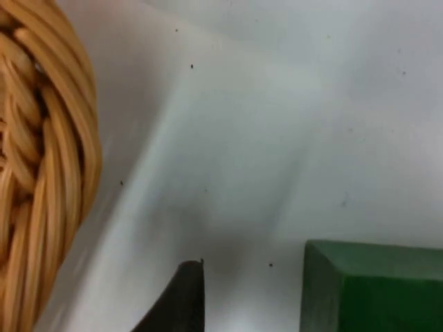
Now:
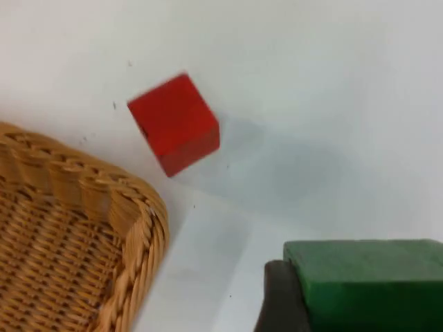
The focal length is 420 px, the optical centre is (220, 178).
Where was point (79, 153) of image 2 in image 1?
out of view
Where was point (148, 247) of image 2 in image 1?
[33, 187]
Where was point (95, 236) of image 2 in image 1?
out of view
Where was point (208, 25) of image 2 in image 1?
out of view
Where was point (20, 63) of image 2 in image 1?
out of view
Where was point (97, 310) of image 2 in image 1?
out of view
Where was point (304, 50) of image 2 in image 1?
out of view
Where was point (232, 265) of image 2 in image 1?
[271, 200]
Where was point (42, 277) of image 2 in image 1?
out of view
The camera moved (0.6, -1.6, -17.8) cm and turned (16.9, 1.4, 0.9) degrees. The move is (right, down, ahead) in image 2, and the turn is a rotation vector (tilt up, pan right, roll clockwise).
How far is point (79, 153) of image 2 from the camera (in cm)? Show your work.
In image 1: out of view, so can't triangulate
Depth ≈ 27.4 cm
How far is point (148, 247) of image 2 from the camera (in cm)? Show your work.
In image 1: (33, 187)
Lens distortion: small
With the camera's turn undone = (33, 187) rotated by (-16.9, -1.4, -0.9) degrees = (11, 320)
Parallax in x = 11 − 148 = -137 px
Pixels from centre = 11 − 220 = -209 px
Depth = (focal length × move right − pixels from centre × move ahead) / parallax = (420 × 0.6 − (-209) × (-17.8)) / (-137) = (252 − 3720.2) / (-137) = -3468.2 / (-137) = 25.3 cm
